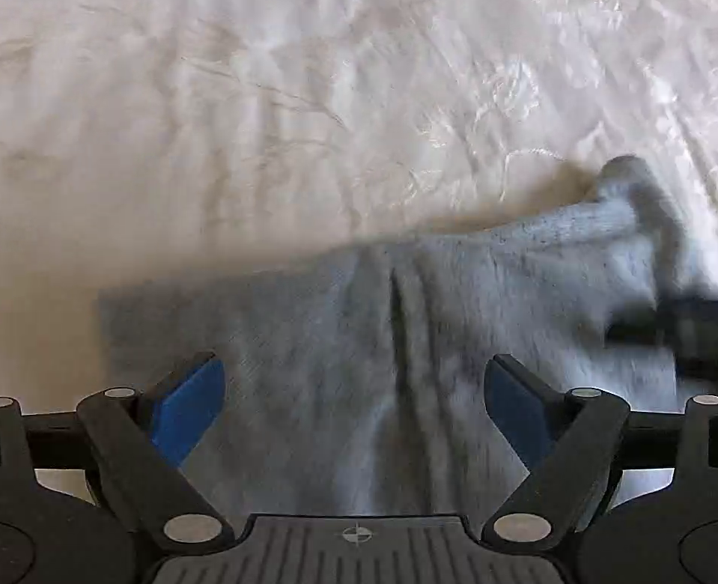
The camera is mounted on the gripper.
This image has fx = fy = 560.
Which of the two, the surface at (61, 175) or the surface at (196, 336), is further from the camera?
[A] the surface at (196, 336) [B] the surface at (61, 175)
[B] the surface at (61, 175)
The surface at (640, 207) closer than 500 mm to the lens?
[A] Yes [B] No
[A] Yes
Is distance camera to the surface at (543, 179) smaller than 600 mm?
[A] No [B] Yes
[B] Yes
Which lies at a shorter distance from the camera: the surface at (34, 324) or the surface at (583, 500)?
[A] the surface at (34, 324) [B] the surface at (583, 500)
[B] the surface at (583, 500)
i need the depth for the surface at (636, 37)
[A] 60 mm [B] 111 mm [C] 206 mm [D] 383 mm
[D] 383 mm
